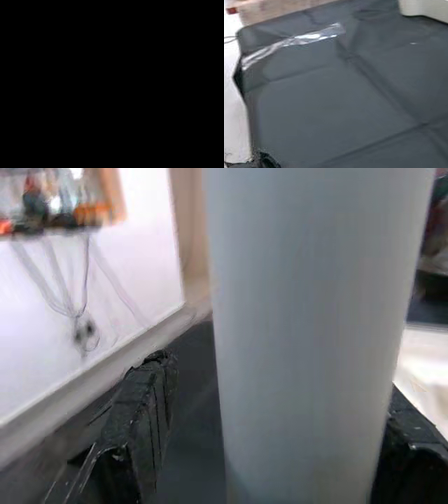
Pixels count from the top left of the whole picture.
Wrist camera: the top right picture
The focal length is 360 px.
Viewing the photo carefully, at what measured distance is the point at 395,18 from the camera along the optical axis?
60.3 cm

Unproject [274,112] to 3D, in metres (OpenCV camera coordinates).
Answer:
(-0.067, 0.033, 0.400)

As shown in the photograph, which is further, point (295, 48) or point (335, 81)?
point (295, 48)

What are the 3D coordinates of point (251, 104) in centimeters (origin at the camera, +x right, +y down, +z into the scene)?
(-10.0, 2.6, 43.6)

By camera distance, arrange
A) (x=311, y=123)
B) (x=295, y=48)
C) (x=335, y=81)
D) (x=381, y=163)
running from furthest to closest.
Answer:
(x=295, y=48)
(x=335, y=81)
(x=311, y=123)
(x=381, y=163)

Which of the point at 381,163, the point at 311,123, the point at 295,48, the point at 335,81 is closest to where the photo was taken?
the point at 381,163

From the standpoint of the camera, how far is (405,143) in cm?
29.2

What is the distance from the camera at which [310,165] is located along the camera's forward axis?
0.29 m

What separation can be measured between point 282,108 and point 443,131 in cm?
18.5

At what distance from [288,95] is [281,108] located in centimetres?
3.0

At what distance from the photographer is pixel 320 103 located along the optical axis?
15.48 inches

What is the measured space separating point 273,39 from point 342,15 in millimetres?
140

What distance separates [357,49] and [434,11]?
0.435 feet

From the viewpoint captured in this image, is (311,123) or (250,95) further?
(250,95)

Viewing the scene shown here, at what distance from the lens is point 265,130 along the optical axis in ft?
1.22

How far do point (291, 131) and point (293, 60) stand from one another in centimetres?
19.4

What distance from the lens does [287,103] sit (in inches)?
16.22

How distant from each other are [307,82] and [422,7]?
0.23 meters

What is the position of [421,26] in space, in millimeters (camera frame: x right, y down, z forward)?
(130, -87, 541)

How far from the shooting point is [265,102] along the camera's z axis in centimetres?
42.8

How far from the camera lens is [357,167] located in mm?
279

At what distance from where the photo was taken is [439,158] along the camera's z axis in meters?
0.26
